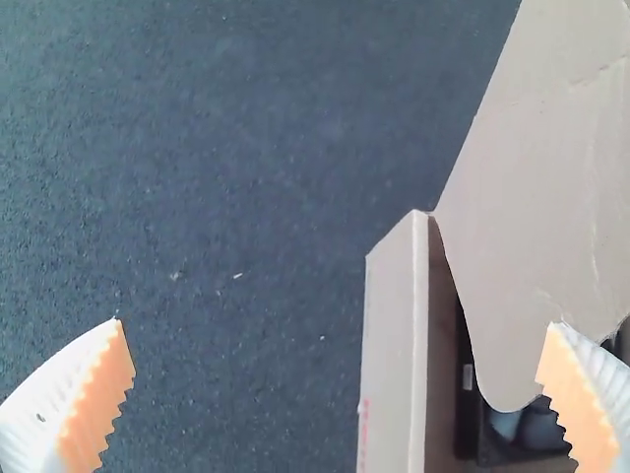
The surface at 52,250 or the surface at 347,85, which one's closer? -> surface at 52,250
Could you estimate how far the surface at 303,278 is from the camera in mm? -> 274
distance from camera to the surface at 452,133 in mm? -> 310
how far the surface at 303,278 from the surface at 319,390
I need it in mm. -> 57
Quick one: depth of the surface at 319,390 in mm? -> 262
